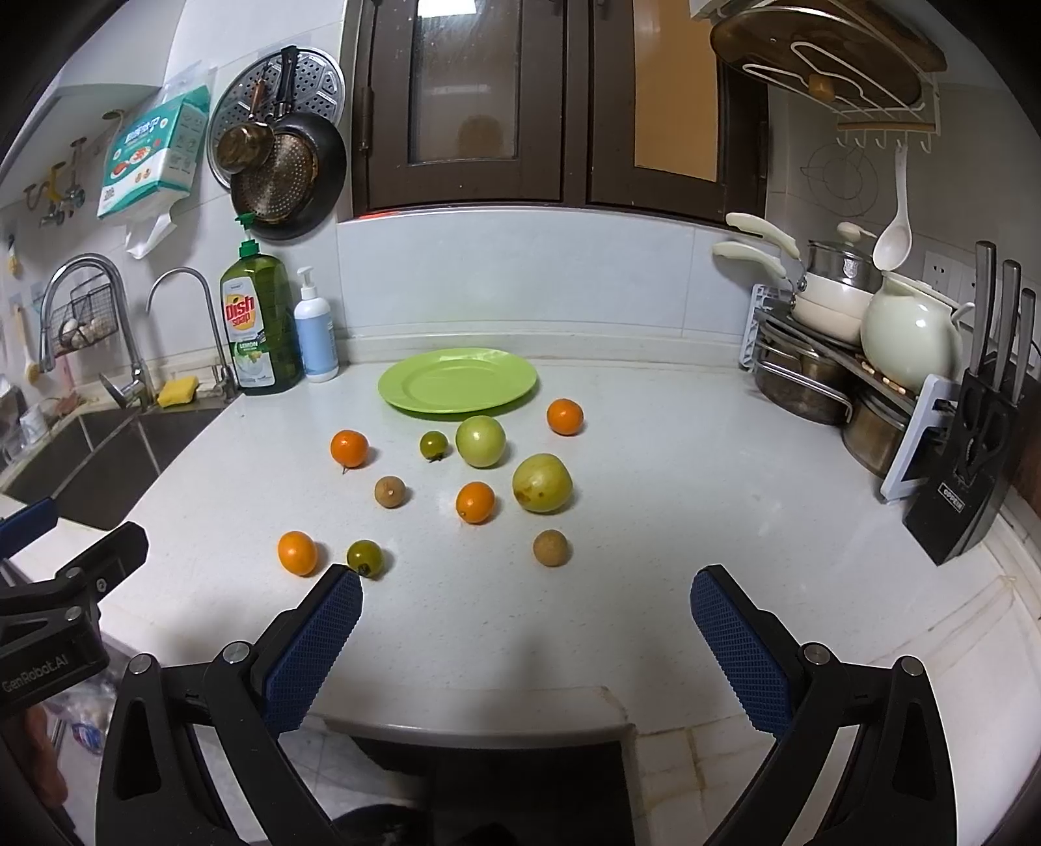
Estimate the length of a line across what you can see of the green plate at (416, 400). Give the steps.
Actual size ≈ 22.1 cm
Edges: (378, 391), (537, 375)
Size in the image = √((537 − 378)² + (391 − 375)²) = 160 px
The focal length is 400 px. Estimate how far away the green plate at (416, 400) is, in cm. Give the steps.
Distance from the camera = focal length × actual size ÷ size in the image = 400 × 22.1 ÷ 160 = 55.2 cm
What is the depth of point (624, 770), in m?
0.177
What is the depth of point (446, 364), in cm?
61.3
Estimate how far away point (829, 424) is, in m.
0.507
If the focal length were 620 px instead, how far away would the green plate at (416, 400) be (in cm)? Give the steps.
Distance from the camera = focal length × actual size ÷ size in the image = 620 × 22.1 ÷ 160 = 85.6 cm
